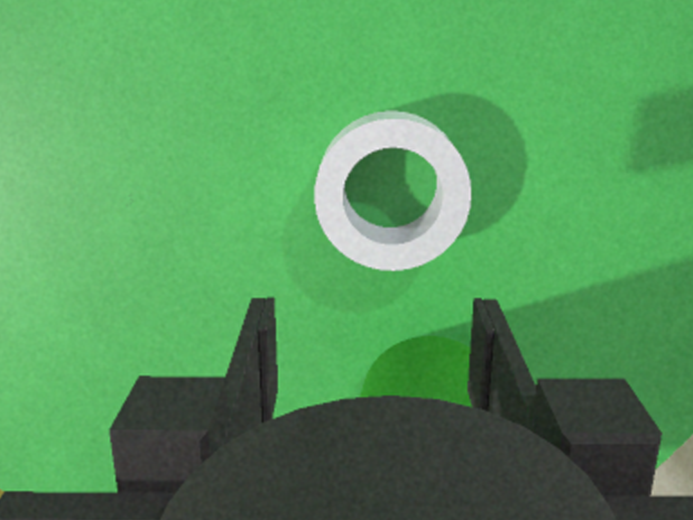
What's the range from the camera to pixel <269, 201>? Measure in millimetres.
235 mm

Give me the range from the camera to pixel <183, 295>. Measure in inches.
9.8 in

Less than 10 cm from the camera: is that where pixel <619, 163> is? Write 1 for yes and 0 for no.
0

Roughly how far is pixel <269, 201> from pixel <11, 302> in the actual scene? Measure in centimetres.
10.4 cm

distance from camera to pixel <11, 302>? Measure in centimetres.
25.1 cm

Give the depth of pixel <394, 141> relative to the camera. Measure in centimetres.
20.8 cm

